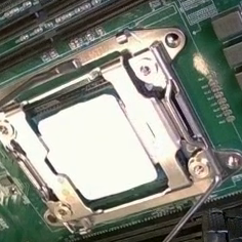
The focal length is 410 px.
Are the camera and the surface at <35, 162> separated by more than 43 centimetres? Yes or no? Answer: No.
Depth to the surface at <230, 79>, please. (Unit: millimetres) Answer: 147 millimetres or so.
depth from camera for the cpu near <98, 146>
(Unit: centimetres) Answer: Looks like 17 centimetres.
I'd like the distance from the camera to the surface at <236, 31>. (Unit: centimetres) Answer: Roughly 13 centimetres.
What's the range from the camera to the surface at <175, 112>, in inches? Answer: 6 inches or so.
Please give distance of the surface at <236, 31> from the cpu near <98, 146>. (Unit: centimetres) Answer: Somewhere around 7 centimetres.
